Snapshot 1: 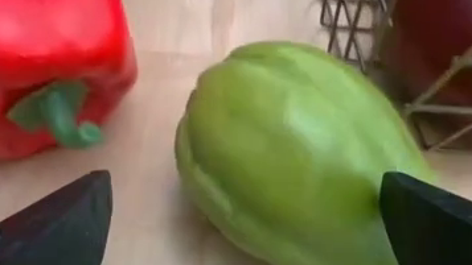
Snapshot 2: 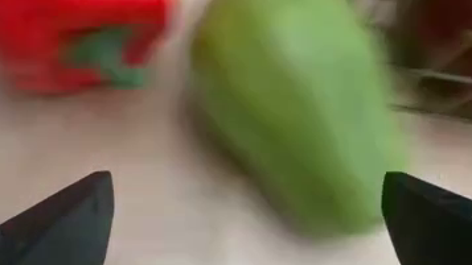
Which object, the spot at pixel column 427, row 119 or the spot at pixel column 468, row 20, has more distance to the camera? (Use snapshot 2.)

The spot at pixel column 427, row 119, I'd say.

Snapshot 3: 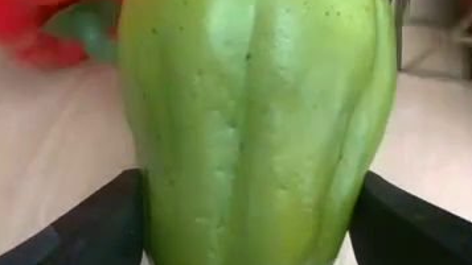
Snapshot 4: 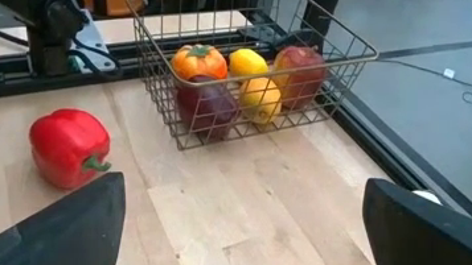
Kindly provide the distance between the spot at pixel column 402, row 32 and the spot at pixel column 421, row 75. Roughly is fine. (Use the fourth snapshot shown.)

My estimate is 582 mm.

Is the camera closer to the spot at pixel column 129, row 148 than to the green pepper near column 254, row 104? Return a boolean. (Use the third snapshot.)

False

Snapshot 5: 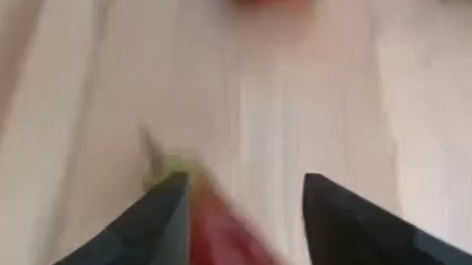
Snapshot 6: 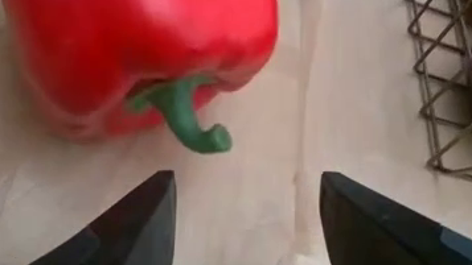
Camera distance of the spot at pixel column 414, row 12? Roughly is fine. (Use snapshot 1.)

The depth is 176 mm.

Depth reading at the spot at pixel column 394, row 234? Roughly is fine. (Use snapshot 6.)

The spot at pixel column 394, row 234 sits about 76 mm away.

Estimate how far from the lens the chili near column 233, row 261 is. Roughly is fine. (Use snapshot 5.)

Depth: 195 mm.

